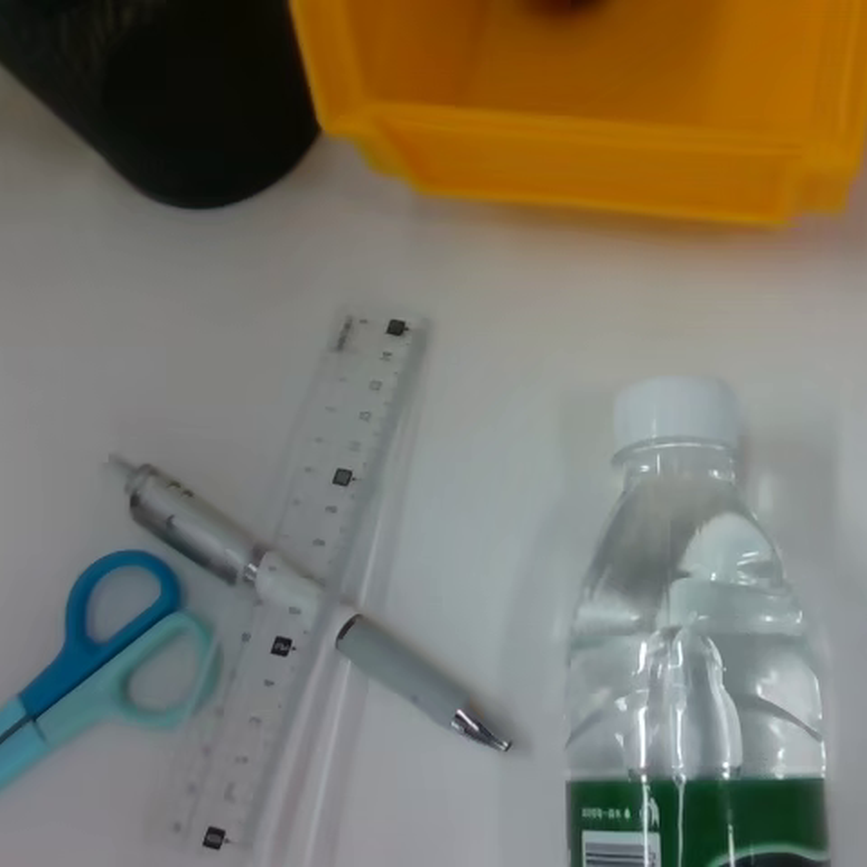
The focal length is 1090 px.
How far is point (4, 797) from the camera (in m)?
0.311
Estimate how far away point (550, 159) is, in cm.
28.7
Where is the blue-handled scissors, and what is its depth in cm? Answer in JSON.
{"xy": [83, 687], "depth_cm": 31.2}
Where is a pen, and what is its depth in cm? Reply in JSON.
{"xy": [163, 504], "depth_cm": 32.2}
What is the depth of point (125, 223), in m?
0.363
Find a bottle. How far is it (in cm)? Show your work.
Location: (692, 681)
Endpoints: (571, 626), (806, 620)
Span in the image = √((806 − 571)² + (626 − 620)²) = 235 px
True span ≈ 5.7 cm
Depth = focal length × true span ÷ span in the image = 1090 × 5.7 ÷ 235 = 26.4 cm
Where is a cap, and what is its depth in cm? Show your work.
Location: (665, 407)
Endpoints: (614, 413), (737, 411)
Span in the image = √((737 − 614)² + (413 − 411)²) = 123 px
True span ≈ 3.1 cm
Depth = focal length × true span ÷ span in the image = 1090 × 3.1 ÷ 123 = 27.5 cm
